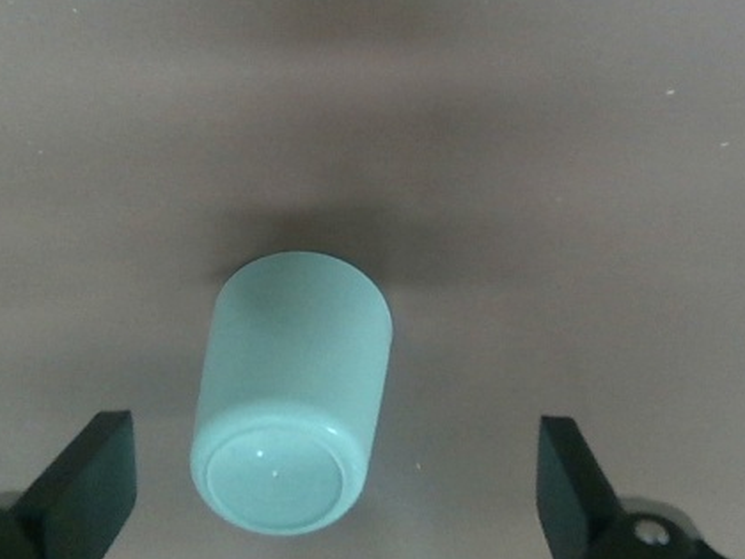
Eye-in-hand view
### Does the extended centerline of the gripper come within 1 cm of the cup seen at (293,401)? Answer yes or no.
no

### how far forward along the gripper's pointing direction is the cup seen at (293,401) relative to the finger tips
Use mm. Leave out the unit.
47

